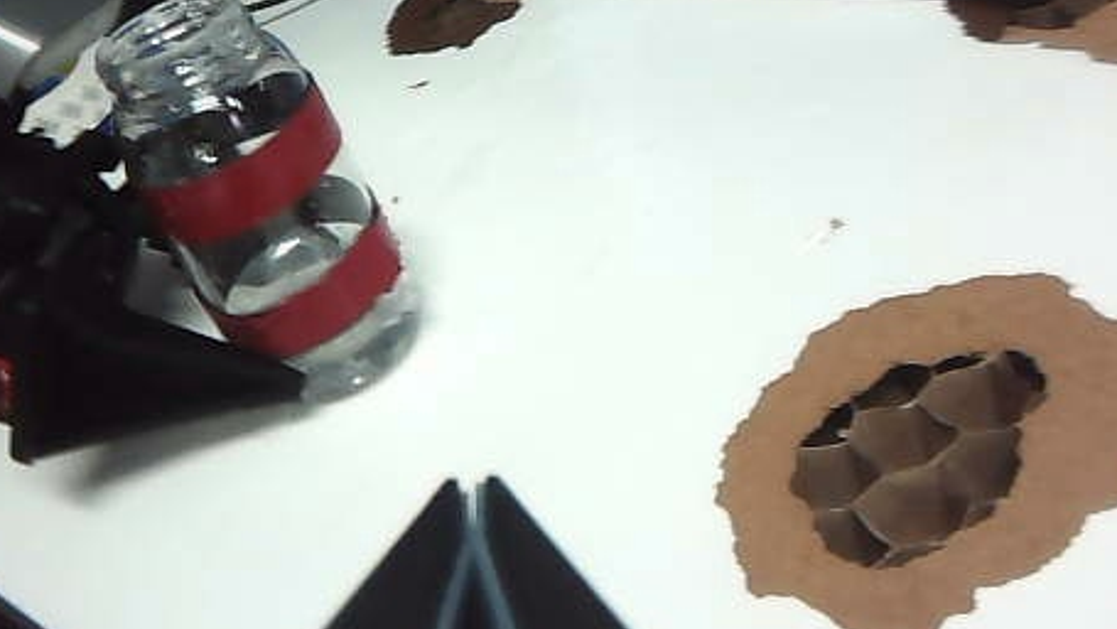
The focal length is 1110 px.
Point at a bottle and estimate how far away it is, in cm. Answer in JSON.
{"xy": [231, 148], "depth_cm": 31.4}
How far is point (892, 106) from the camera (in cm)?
38.5
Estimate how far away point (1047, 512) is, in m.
0.245
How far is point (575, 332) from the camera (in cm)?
35.1
